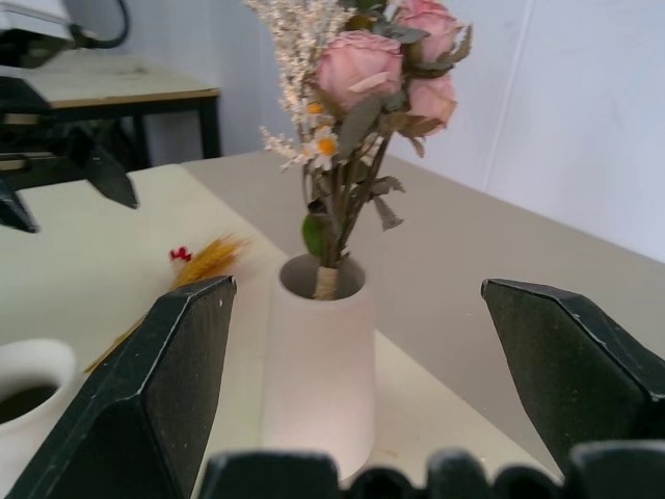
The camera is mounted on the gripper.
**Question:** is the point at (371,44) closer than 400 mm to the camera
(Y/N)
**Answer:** Y

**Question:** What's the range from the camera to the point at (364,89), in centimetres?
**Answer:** about 17.1 cm

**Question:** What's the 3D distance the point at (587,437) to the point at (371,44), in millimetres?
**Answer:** about 154 mm

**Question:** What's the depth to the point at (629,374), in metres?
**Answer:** about 0.061 m

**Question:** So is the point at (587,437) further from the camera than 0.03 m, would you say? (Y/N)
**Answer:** Y

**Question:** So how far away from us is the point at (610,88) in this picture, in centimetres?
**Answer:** about 52.7 cm

